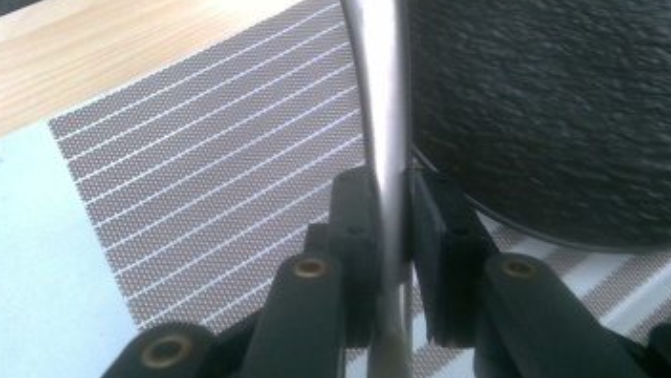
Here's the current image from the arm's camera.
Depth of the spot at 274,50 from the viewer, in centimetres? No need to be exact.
Approximately 22 cm.
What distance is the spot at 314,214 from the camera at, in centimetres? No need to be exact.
Approximately 19 cm.
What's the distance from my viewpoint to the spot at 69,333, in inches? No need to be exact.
Approximately 7 in.
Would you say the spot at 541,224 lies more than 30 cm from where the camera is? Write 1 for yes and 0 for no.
0
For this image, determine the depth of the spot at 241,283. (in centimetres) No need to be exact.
Approximately 18 cm.
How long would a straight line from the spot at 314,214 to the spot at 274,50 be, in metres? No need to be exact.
Approximately 0.09 m.
